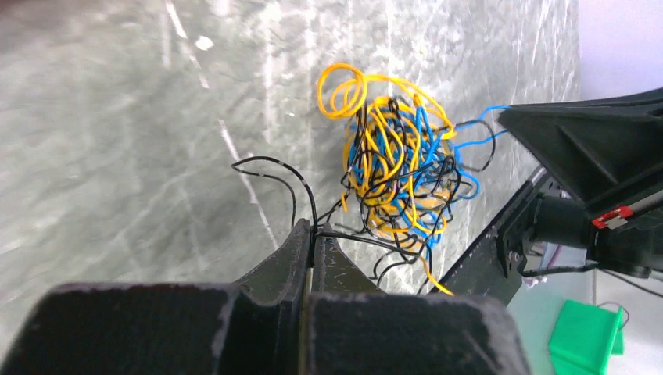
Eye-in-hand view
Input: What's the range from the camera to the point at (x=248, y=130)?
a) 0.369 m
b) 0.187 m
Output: b
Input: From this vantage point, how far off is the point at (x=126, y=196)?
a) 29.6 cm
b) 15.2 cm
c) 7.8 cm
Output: b
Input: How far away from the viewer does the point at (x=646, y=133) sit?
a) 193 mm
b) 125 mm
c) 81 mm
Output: a
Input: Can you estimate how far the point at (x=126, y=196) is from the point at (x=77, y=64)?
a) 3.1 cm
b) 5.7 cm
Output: b
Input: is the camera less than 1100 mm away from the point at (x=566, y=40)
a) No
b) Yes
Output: b
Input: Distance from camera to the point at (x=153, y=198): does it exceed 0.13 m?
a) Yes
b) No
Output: a
